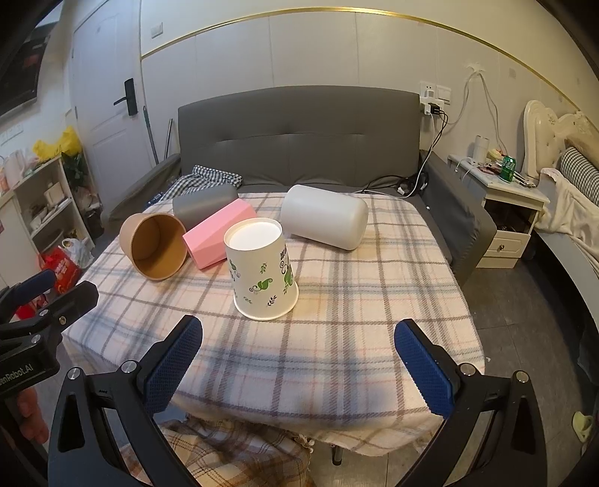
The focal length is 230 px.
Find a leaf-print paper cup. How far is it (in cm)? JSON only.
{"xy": [265, 286], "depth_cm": 20.1}
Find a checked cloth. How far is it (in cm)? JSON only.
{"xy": [321, 372], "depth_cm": 17.6}
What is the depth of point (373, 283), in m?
0.254
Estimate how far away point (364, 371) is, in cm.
17.3
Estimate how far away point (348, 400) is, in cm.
15.4
